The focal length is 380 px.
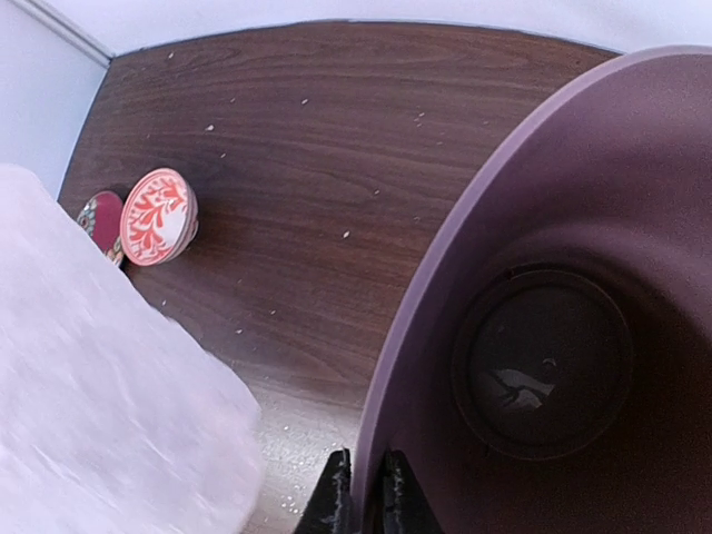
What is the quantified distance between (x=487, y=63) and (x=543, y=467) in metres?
0.398

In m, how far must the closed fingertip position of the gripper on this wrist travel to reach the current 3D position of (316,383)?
0.286

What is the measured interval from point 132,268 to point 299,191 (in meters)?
0.266

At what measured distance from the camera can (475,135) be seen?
36.4 centimetres

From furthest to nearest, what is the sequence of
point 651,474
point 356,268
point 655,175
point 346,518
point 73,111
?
point 73,111 > point 356,268 > point 651,474 > point 655,175 > point 346,518

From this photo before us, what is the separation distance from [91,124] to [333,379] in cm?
63.7

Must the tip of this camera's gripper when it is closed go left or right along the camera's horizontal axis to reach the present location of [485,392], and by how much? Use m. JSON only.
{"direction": "right", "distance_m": 0.069}

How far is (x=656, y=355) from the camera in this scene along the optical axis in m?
0.161

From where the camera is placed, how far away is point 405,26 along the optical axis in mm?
407

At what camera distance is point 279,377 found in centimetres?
37.7

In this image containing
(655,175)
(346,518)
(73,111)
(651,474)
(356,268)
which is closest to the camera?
(346,518)

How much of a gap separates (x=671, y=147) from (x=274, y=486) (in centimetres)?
43.9

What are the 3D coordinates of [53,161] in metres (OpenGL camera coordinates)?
(-0.591, 0.197, -0.538)

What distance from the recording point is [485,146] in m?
0.360

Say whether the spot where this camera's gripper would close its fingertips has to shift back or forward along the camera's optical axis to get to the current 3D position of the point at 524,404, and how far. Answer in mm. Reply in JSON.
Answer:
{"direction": "forward", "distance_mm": 100}

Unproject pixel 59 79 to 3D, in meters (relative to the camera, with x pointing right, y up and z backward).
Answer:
(-0.588, 0.360, -0.506)

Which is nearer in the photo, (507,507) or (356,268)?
(507,507)

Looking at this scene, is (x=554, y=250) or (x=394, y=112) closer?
(x=554, y=250)

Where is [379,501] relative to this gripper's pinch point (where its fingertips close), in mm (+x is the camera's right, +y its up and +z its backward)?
(3, -1, 15)

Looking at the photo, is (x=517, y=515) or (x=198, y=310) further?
(x=198, y=310)

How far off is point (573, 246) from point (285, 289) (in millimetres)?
292

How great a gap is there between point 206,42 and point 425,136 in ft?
1.315

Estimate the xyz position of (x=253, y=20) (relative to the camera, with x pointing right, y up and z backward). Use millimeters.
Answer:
(-161, 361, -463)

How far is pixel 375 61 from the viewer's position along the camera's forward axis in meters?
0.407

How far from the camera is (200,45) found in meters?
0.498

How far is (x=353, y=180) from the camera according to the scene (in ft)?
1.278

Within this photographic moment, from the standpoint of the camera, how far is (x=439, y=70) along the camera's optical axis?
1.263 feet
